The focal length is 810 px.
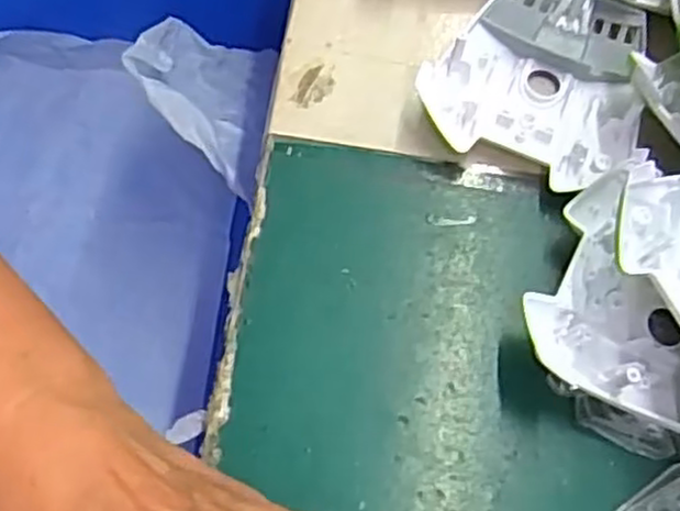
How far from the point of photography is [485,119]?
1.169ft

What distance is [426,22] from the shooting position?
15.44 inches

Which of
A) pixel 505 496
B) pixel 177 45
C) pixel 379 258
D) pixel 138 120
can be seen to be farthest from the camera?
pixel 138 120

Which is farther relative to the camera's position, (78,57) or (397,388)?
(78,57)

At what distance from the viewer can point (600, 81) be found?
370 millimetres

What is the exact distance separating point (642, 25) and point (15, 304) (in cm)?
30.0

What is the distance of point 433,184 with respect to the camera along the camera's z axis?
0.356 metres

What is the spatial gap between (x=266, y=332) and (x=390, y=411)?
59 millimetres

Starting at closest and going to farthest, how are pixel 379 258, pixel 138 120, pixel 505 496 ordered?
pixel 505 496 < pixel 379 258 < pixel 138 120

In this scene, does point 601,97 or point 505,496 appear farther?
point 601,97

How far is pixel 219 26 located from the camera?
775mm

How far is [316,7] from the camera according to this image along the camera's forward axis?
395 mm

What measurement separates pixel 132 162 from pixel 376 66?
0.446 metres

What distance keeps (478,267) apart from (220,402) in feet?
0.392

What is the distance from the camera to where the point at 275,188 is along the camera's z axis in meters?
0.356

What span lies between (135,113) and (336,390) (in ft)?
1.802

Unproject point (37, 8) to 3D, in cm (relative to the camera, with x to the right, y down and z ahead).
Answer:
(-29.0, -23.7, 78.3)

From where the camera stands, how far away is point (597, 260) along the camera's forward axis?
1.048 feet

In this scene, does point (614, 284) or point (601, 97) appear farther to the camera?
point (601, 97)

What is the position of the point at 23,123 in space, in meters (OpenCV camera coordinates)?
(-0.313, -0.131, 0.812)

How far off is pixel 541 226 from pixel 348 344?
0.101 metres

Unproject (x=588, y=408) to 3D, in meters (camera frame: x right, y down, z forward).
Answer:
(0.095, 0.059, 0.307)

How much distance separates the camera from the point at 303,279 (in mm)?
337
